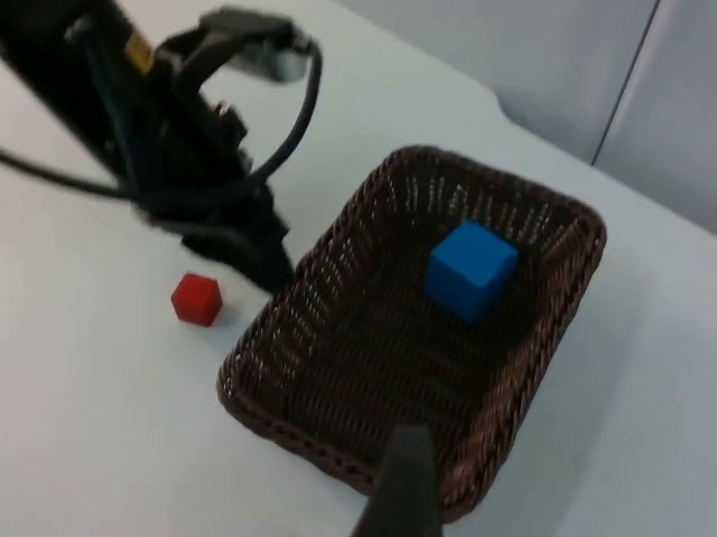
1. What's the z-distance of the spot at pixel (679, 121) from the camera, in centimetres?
about 61.4 centimetres
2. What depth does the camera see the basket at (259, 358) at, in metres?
about 0.481 metres
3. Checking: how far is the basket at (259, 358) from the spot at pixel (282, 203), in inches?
about 8.2 inches
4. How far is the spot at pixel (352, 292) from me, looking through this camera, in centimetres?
about 56.0 centimetres
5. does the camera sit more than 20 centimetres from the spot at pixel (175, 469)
yes
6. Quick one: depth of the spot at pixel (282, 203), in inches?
about 25.3 inches
